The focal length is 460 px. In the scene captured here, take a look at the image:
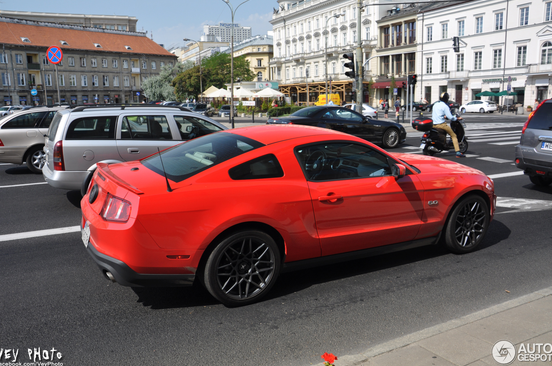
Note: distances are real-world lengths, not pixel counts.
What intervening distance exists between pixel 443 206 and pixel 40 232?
526 centimetres

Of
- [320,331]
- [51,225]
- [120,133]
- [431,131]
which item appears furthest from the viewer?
[431,131]

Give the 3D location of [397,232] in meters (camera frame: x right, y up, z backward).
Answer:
(1.25, -0.51, -4.81)

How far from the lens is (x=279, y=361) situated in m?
3.26

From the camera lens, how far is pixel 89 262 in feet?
16.9

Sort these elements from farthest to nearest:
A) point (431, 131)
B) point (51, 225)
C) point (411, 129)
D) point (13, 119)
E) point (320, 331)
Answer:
point (411, 129) → point (431, 131) → point (13, 119) → point (51, 225) → point (320, 331)

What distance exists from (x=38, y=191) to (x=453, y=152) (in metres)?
12.3

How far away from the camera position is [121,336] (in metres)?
3.57

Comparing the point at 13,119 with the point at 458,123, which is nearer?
the point at 13,119

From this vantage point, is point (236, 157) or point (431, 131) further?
point (431, 131)

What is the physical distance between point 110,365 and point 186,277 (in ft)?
2.97

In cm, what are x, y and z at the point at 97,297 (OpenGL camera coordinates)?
(-164, -106, -427)

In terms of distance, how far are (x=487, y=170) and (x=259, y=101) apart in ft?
163

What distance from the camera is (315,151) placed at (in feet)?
14.7

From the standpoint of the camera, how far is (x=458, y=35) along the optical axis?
58.8 metres

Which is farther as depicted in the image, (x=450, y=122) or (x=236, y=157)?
(x=450, y=122)

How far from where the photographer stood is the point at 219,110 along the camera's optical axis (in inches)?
2029

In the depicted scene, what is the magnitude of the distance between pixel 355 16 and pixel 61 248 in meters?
74.6

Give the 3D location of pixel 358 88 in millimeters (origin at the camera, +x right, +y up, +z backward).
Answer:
(3798, 4352, -21310)

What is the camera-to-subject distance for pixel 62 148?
7631 mm

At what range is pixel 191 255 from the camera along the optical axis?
3.80 meters

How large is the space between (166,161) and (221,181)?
0.87m

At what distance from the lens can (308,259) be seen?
14.4 ft
